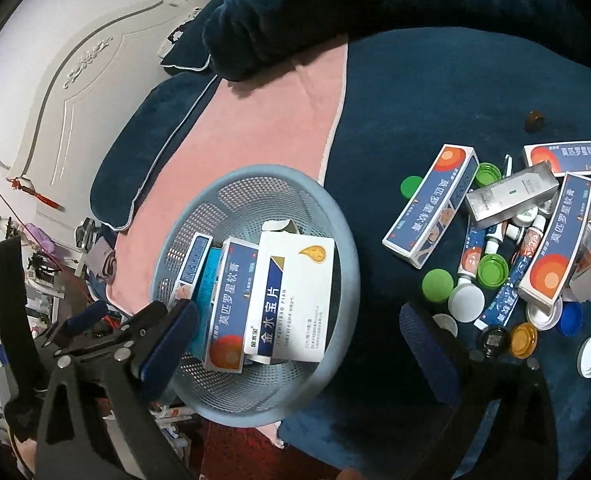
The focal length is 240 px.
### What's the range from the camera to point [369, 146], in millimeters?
275

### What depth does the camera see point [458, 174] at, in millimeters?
171

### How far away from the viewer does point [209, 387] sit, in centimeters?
20.4

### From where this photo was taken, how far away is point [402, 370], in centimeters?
17.0

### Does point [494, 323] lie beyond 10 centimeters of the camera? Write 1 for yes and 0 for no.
1

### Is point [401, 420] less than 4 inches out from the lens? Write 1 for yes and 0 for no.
0

